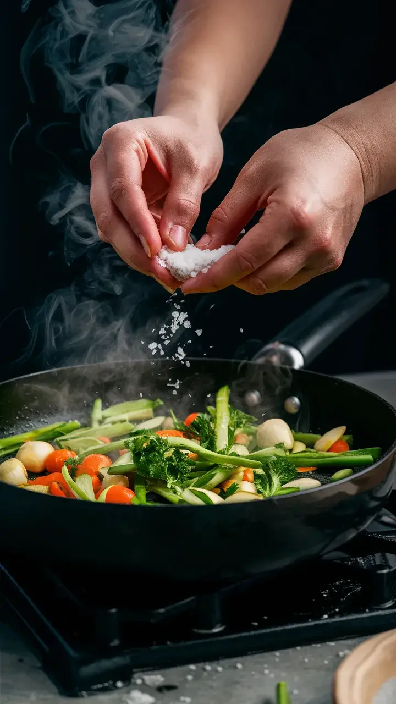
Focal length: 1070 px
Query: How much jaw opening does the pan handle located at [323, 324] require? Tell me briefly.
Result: roughly 3.3 centimeters
